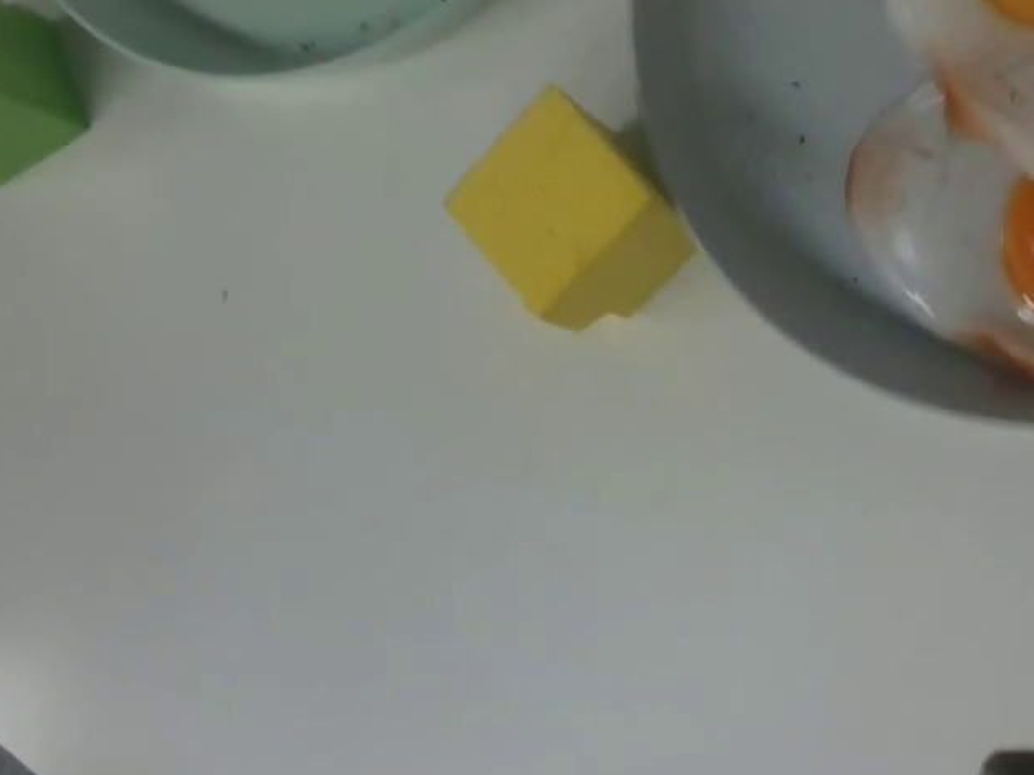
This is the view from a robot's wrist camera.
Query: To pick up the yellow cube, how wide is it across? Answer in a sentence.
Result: Measured across, the yellow cube comes to 1.9 in.
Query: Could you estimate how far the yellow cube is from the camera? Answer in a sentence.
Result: From the lens, the yellow cube is about 12.2 in away.
